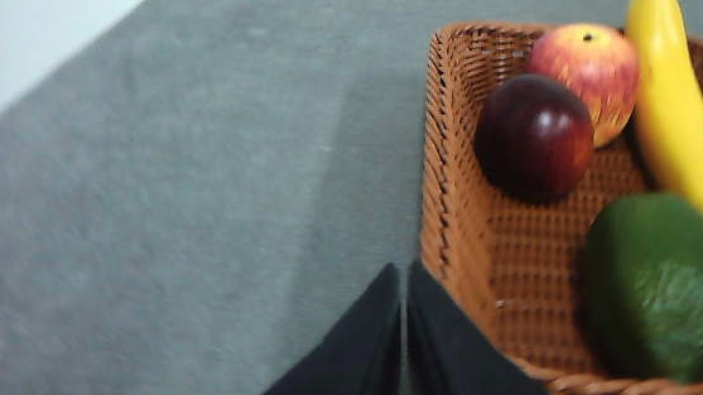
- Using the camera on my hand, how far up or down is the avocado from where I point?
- Down by 52 millimeters.
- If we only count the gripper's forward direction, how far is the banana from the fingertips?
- Roughly 205 millimeters.
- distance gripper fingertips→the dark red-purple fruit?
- Roughly 185 millimeters.
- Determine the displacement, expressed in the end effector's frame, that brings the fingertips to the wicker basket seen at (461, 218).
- Right by 23 millimeters / down by 45 millimeters / forward by 111 millimeters.
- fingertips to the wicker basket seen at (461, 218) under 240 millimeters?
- Yep.
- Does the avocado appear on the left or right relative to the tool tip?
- Right.
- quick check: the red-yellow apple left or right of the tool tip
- Right.
